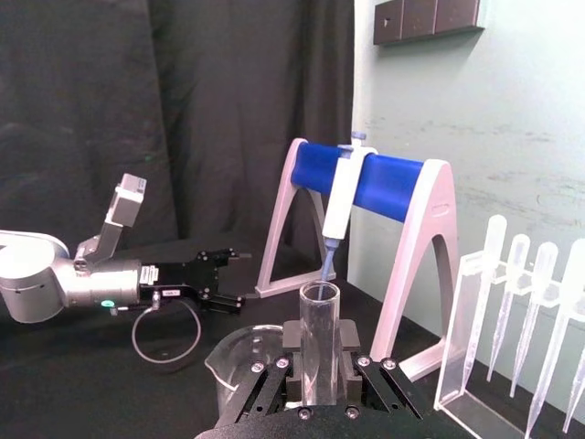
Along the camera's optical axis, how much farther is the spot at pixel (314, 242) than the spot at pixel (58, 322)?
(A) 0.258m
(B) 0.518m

(B) 0.518m

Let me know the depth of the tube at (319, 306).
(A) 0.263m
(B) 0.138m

(B) 0.138m

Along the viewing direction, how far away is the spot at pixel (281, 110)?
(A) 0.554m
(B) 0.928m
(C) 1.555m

(B) 0.928m

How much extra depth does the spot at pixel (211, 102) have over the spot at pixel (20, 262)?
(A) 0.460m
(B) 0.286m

(A) 0.460m

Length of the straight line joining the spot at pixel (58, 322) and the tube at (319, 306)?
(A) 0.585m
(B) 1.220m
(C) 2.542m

(A) 0.585m

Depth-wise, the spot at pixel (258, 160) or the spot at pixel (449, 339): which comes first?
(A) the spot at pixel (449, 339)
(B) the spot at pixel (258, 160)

(A) the spot at pixel (449, 339)

